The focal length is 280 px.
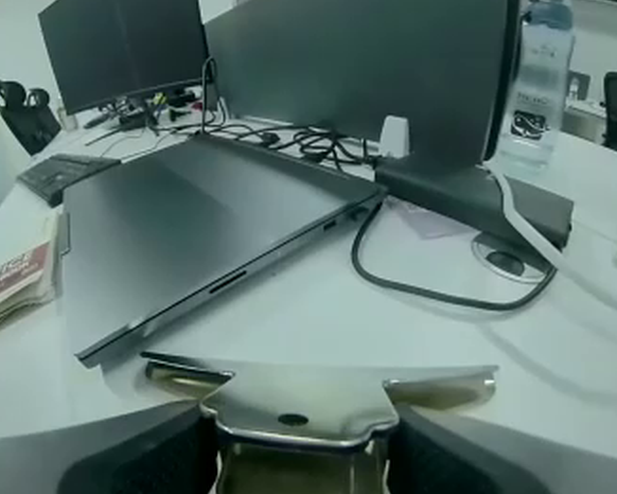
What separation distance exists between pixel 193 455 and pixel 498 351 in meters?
0.151

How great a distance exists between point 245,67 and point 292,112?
0.168 metres

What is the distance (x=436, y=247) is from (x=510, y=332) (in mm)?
86

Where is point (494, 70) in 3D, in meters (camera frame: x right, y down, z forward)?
(0.177, -0.172, 0.223)

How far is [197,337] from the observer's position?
5.98 inches

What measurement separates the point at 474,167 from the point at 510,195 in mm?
86

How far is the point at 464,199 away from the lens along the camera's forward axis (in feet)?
0.731

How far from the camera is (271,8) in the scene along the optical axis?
0.401 meters

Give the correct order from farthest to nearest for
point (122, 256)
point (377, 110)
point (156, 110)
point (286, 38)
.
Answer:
point (156, 110)
point (286, 38)
point (377, 110)
point (122, 256)

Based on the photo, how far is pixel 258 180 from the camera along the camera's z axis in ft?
0.872

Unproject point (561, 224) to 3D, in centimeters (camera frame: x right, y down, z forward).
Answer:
(19.6, -2.1, 17.9)

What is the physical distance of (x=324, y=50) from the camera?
36.9 cm

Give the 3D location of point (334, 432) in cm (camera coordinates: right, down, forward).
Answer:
(0.8, 5.7, 7.7)

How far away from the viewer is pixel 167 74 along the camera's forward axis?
603 mm

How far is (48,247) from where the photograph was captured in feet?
0.741

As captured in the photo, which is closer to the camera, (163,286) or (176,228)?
(163,286)

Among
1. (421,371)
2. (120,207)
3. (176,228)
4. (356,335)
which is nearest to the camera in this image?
(421,371)

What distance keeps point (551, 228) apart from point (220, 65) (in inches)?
27.64

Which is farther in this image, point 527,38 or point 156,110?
point 156,110

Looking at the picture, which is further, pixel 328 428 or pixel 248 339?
pixel 248 339

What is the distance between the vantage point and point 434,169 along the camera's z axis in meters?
0.271

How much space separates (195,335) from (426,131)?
1.048 ft

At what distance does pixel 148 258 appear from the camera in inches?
7.17
